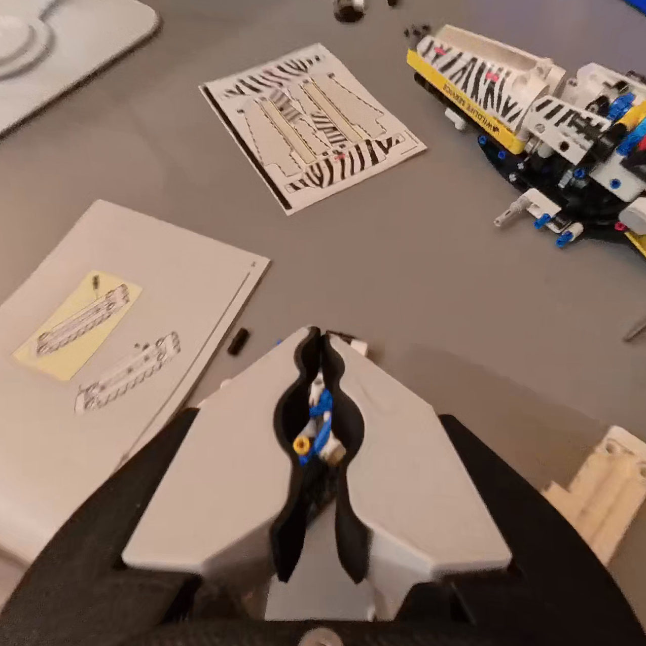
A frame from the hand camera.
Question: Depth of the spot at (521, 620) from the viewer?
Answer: 5.2 centimetres

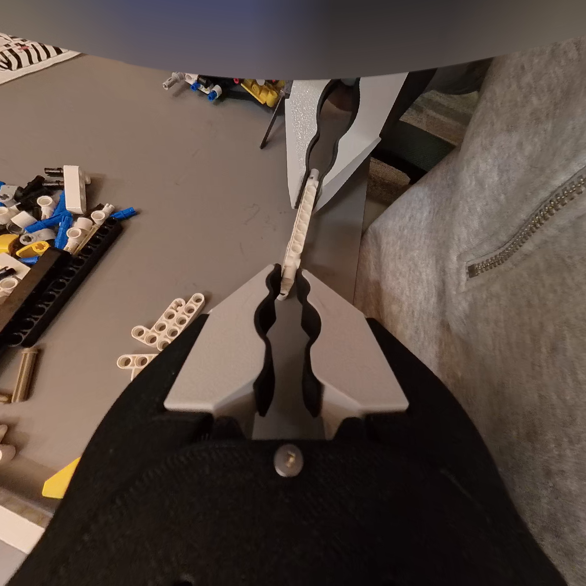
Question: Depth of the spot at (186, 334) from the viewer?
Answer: 8.6 centimetres

